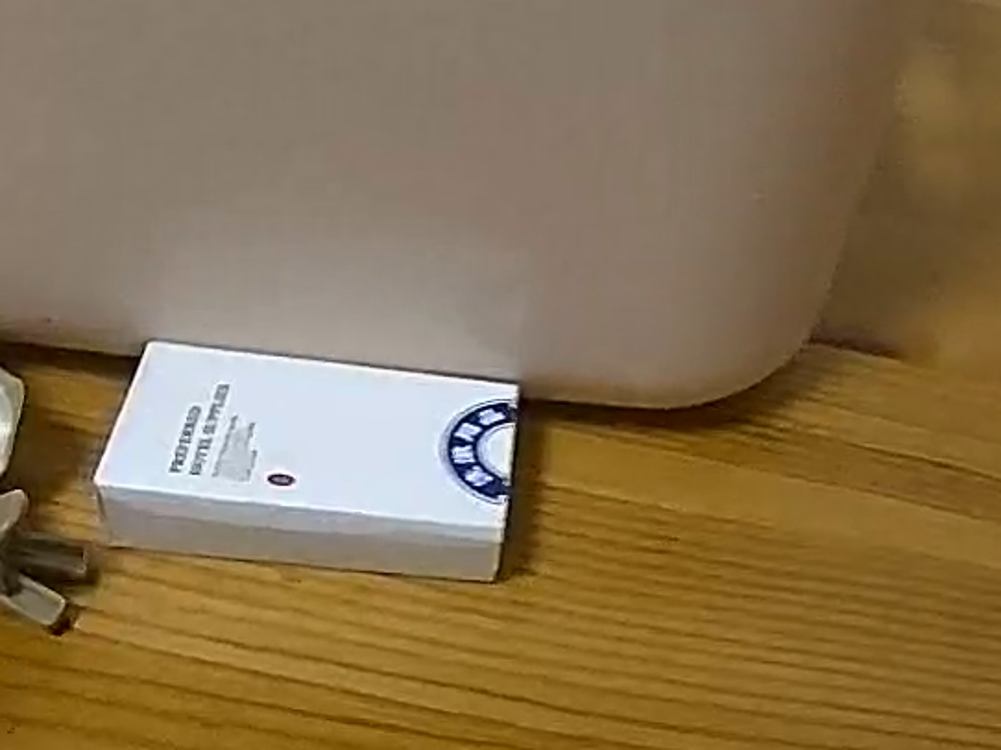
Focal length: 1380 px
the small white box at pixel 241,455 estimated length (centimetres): 6
